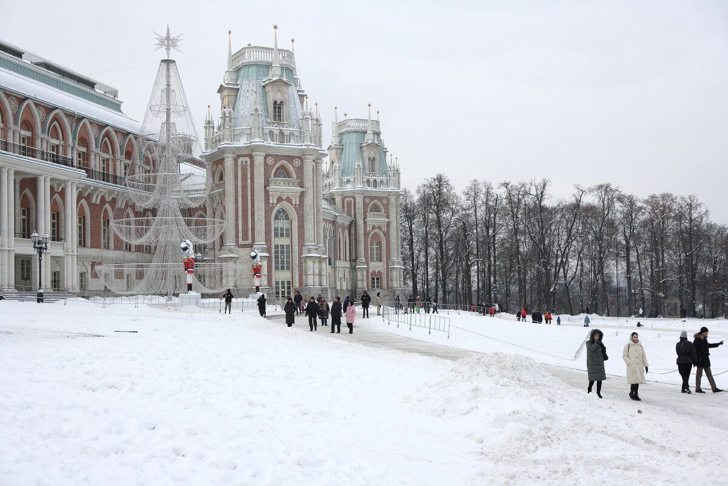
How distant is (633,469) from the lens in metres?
8.23

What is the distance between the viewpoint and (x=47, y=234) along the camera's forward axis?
1421 inches

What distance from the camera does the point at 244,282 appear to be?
4697 centimetres

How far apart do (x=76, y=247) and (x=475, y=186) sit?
37.3 meters

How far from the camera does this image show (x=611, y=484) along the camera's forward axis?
25.6ft

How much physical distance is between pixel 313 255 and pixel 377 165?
20146mm

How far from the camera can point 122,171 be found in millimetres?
48531

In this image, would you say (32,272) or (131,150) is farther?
(131,150)

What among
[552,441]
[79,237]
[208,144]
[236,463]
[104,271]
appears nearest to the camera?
[236,463]

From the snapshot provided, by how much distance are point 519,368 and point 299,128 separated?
4047 cm

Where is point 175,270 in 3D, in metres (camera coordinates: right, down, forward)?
(-10.70, 1.53, 37.75)

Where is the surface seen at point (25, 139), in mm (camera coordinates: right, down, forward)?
(-20592, -6298, 40469)

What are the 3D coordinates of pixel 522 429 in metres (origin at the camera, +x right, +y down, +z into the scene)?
(2.27, 2.67, 9.50)

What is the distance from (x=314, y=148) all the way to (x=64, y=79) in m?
17.9

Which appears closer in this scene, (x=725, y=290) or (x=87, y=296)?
(x=87, y=296)

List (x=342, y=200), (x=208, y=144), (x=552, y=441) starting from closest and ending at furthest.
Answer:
(x=552, y=441) → (x=208, y=144) → (x=342, y=200)

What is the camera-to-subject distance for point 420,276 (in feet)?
239

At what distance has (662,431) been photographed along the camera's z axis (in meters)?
9.96

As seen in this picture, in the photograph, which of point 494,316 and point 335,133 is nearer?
point 494,316

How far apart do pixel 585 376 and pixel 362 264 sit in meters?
48.0

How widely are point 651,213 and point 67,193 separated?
1847 inches

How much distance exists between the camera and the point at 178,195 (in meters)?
38.5

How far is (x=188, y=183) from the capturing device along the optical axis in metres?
54.6
